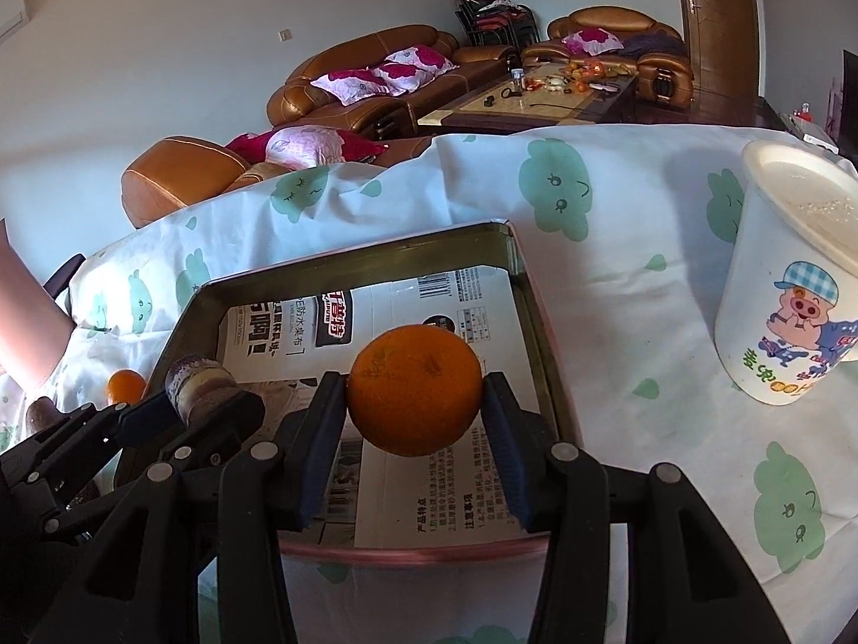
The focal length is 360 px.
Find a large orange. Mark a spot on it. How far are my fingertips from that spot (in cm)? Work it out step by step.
Where the fingertips would meet: at (414, 387), depth ≈ 12.9 cm
Large orange: at (414, 383), depth ≈ 10.5 cm
Forward = object depth − fingertip depth = 10.5 − 12.9 = -2.4 cm
Right of the fingertips ≈ 0.0 cm
Down from the fingertips ≈ -0.8 cm
Distance = √(forward² + right² + down²) = √((-2.4)² + 0.0² + (-0.8)²) = 2.5 cm
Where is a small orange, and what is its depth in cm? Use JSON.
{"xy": [126, 386], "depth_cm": 19.2}
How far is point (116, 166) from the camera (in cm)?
159.4
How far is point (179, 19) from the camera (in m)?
1.52
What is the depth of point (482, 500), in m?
0.12
